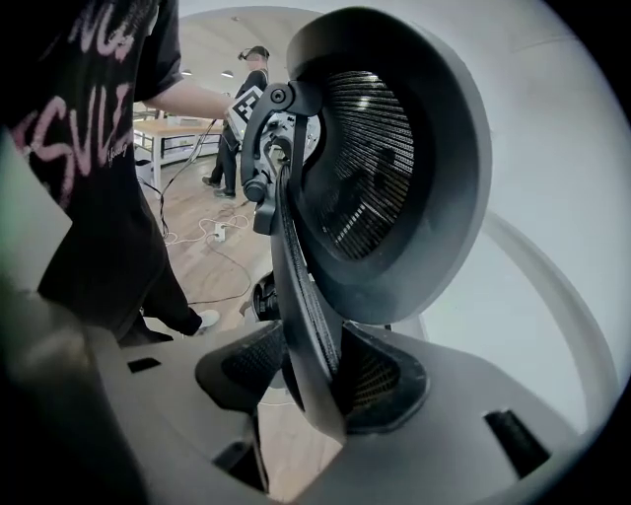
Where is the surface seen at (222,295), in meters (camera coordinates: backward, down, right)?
(-0.984, 0.342, -0.705)

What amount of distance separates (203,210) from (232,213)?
1.128 feet

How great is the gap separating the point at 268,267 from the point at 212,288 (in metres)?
0.524

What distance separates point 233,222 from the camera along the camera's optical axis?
1.558 m

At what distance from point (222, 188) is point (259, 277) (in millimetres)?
1527

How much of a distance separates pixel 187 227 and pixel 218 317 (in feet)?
3.257

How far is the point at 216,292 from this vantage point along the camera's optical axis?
3.202 ft

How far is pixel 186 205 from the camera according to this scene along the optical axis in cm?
140.2

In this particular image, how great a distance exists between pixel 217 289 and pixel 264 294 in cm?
86.3

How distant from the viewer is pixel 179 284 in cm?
86.6

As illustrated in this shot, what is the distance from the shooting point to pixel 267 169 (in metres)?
0.303

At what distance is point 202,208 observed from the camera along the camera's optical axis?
1.484 m

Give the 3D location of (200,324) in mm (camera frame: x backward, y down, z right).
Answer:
(-739, 472, -727)

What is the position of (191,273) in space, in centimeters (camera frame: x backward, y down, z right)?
(-96.7, 18.8, -98.2)

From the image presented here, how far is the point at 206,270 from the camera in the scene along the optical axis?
1045mm

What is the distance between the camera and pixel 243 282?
3.732 ft

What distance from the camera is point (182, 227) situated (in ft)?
3.910

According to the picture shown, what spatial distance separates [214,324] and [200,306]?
163 mm
